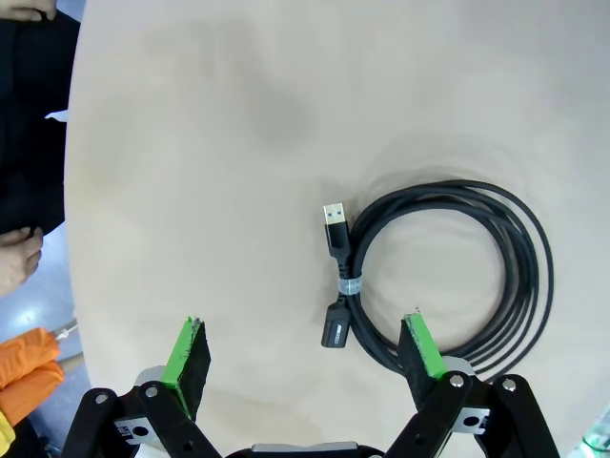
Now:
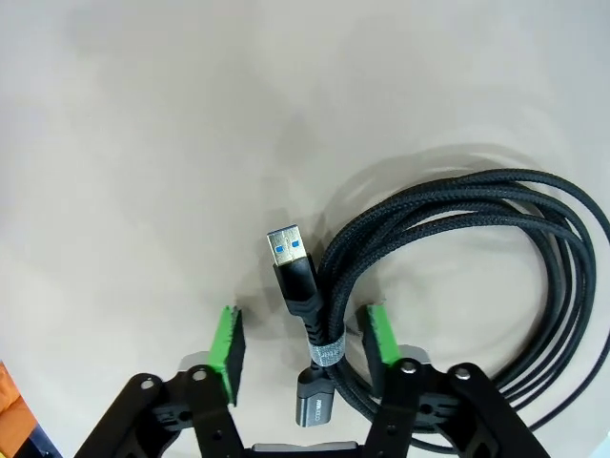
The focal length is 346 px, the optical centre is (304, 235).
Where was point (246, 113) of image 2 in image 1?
[319, 135]
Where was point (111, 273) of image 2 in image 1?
[210, 224]
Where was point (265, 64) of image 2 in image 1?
[334, 109]
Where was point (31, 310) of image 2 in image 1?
[128, 250]
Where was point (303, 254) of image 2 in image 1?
[343, 219]
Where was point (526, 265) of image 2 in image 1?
[487, 251]
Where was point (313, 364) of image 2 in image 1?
[339, 295]
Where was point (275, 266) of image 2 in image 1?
[326, 224]
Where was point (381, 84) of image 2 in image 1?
[397, 127]
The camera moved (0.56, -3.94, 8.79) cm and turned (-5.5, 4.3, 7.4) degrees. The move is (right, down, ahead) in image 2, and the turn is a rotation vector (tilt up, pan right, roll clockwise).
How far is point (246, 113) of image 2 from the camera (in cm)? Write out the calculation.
Same point in image 1: (319, 135)
Lens distortion: too large to triangulate
Depth ≈ 11.9 cm
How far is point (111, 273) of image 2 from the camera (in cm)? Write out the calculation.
Same point in image 1: (210, 224)
Lens distortion: too large to triangulate
Depth ≈ 15.0 cm
